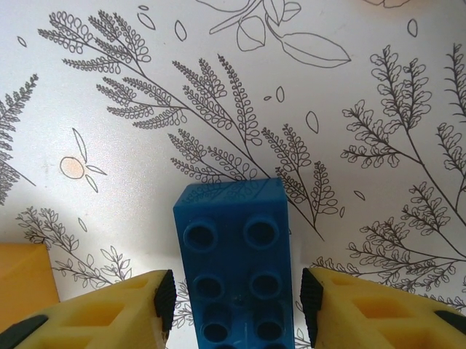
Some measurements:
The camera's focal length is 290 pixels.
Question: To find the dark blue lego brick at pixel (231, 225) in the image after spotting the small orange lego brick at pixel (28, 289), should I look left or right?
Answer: Right

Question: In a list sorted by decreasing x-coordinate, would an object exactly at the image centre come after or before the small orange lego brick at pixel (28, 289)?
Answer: Before

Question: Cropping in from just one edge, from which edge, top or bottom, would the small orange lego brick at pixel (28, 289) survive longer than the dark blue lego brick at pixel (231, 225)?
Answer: Top

